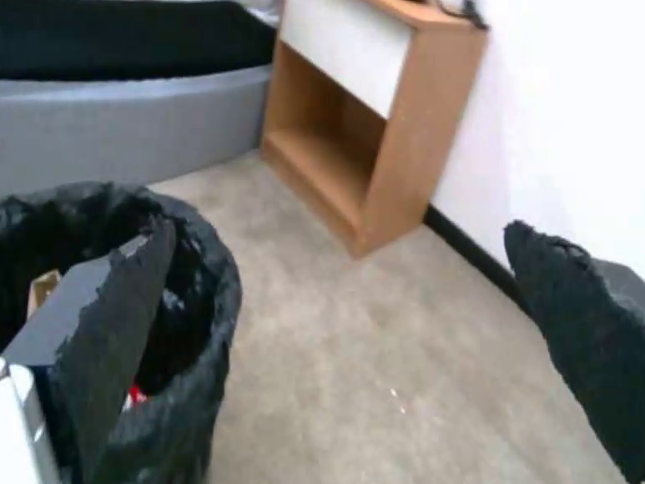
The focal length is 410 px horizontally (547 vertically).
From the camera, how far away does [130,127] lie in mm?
856

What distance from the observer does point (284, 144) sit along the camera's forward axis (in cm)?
113.7

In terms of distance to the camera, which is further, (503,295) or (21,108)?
(503,295)

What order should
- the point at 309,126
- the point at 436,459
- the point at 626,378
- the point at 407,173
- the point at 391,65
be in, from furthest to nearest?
1. the point at 309,126
2. the point at 407,173
3. the point at 391,65
4. the point at 436,459
5. the point at 626,378

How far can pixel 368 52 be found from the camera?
2.812ft

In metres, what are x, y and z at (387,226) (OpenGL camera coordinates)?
(0.166, 0.030, -1.042)

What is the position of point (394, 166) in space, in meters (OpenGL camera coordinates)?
(0.165, 0.131, -0.938)

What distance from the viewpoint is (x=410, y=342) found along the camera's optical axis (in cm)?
85.9

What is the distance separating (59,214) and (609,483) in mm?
945

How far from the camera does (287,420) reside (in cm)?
66.0

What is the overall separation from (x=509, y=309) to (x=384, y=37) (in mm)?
589

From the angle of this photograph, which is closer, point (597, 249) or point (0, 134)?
point (0, 134)

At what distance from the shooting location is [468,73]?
39.22 inches

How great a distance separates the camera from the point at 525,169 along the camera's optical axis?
0.989 metres

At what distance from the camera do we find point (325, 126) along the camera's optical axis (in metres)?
1.284

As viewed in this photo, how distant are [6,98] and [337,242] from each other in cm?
70.7

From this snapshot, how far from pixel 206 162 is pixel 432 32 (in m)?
0.605

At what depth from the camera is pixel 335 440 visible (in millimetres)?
663

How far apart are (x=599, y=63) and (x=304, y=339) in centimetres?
74.4

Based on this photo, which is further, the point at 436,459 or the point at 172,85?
the point at 172,85

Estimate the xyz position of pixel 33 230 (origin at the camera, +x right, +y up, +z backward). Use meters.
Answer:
(-0.308, 0.009, -0.420)

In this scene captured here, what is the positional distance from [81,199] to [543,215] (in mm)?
956

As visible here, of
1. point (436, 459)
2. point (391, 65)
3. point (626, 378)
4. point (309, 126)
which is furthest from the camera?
point (309, 126)
